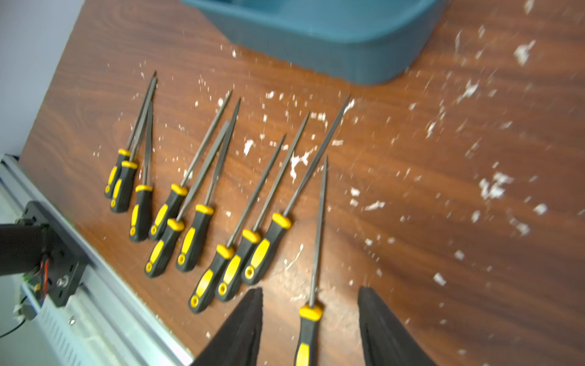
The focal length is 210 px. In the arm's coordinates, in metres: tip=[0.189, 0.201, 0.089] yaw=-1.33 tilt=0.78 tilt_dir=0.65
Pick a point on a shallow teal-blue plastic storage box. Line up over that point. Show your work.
Shallow teal-blue plastic storage box: at (358, 41)
Spot straight below the gripper: (340, 274)
Gap right in the image ≈ 0.029 m
Gap up in the image ≈ 0.129 m
Image right, in the arm's axes = (cos(yaw), sin(yaw)) = (cos(-1.33), sin(-1.33)) = (0.238, -0.971)
Image up, in the arm's axes = (-sin(yaw), cos(yaw)) = (0.971, 0.238)
Move = gap right * image right + gap up * image up = 0.029 * (0.238, -0.971) + 0.129 * (0.971, 0.238) = (0.132, 0.003) m
Goal = tip + move = (0.189, 0.201) + (0.132, 0.003) = (0.321, 0.204) m
Distance to move = sqrt(0.132^2 + 0.003^2) = 0.132 m
Lined up before the move (within 0.02 m)? 0.132 >= 0.02, so no
